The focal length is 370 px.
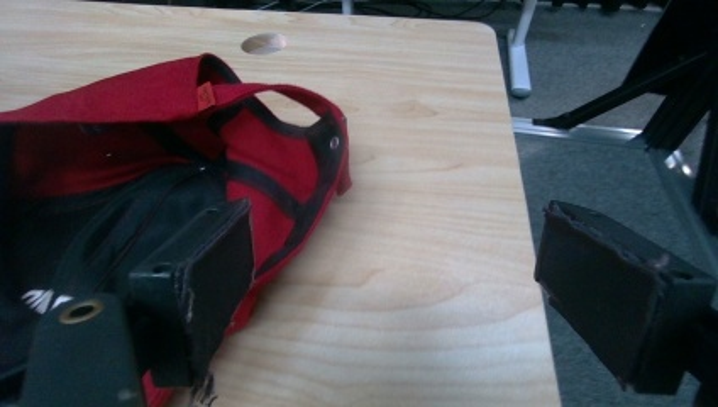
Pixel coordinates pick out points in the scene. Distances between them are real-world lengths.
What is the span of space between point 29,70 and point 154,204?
27.3 centimetres

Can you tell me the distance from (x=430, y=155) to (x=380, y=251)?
96mm

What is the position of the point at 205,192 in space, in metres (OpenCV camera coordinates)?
(-0.103, -0.007, 0.248)

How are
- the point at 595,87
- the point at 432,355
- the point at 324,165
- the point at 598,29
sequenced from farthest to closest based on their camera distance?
the point at 598,29, the point at 595,87, the point at 324,165, the point at 432,355

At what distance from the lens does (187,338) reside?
0.065 metres

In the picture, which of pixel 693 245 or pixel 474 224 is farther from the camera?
pixel 693 245

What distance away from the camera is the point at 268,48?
0.391 metres

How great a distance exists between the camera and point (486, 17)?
178.3 centimetres

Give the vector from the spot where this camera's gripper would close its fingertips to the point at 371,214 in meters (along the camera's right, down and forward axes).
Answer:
(0.000, 0.001, 0.130)

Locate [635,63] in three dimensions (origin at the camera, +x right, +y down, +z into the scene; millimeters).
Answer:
(820, -412, 1079)

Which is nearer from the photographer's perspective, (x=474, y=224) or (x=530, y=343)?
(x=530, y=343)

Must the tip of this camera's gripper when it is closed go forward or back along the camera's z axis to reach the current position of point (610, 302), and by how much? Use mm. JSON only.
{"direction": "back", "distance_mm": 40}

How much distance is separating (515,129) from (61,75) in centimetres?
117.4

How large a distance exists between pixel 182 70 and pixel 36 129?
10.4cm

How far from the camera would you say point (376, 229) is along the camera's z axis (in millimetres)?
234

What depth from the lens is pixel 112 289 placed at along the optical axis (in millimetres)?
206

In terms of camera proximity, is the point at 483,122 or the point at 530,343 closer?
the point at 530,343

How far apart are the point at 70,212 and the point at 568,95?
4.993ft

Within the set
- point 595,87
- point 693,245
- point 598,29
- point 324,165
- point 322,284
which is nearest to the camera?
point 322,284

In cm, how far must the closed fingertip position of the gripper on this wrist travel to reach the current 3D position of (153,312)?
6.7

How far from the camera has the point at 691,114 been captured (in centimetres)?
103.5

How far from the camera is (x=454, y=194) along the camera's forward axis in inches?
9.93

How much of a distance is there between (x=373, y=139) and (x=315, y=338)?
0.160 metres

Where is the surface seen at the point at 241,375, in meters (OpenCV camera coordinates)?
(-0.057, 0.083, 0.177)

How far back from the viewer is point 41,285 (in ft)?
0.685

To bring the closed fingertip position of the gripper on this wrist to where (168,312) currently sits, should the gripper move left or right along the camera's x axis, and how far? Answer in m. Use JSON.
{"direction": "left", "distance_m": 0.042}

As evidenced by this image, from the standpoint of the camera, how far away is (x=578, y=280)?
8.3 centimetres
